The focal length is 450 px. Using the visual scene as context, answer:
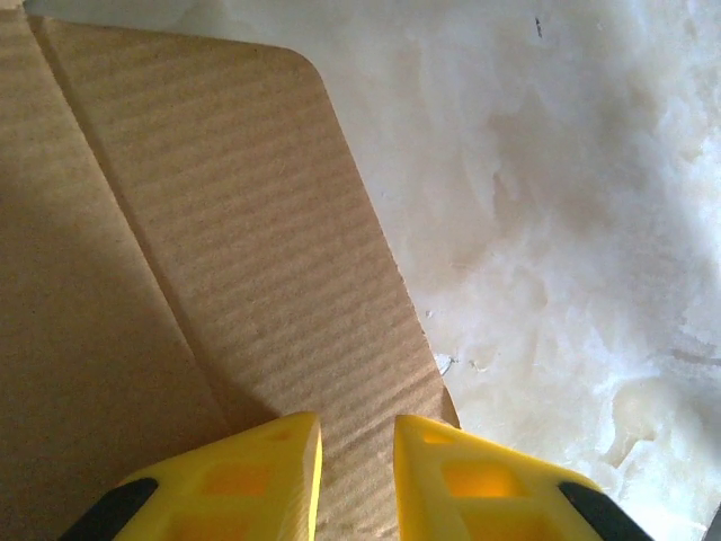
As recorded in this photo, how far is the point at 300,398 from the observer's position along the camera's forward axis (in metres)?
0.096

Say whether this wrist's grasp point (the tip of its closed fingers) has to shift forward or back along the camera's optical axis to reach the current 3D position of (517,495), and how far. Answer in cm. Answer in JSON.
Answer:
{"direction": "back", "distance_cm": 2.9}

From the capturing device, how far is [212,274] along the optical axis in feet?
0.288

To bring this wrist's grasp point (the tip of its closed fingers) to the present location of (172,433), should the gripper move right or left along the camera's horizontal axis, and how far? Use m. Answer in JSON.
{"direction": "left", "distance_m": 0.035}

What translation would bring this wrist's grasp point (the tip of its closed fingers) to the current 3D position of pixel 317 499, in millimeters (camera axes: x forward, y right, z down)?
(0, -8, 14)

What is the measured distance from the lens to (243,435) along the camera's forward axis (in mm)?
79

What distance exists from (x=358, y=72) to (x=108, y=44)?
0.057 meters

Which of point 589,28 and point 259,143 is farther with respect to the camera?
point 589,28

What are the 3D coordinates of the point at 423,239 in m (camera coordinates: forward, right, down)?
(0.119, 0.019, -0.009)

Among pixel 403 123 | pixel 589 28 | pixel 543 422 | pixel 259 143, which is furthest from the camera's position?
pixel 589 28

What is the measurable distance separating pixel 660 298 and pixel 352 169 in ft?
0.497

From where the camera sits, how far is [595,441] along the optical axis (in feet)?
0.498

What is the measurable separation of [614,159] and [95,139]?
0.174 metres

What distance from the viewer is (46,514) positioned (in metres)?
0.072

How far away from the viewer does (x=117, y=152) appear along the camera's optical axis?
0.264 ft

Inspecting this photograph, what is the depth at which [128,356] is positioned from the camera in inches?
3.13

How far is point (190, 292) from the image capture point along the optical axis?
0.086m

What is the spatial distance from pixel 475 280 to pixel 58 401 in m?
0.102

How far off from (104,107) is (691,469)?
0.793 feet

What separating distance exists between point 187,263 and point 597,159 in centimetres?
15.1

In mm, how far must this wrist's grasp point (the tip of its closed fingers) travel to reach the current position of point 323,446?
9

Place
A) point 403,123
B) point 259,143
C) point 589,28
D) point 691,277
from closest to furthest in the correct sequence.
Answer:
point 259,143, point 403,123, point 589,28, point 691,277

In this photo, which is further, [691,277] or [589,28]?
[691,277]

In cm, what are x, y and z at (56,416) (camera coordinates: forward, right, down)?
(7.4, -5.0, 2.4)

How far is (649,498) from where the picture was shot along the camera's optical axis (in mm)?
166

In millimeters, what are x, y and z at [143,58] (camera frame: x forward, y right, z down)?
(83, -40, -41)

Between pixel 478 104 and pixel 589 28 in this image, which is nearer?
pixel 478 104
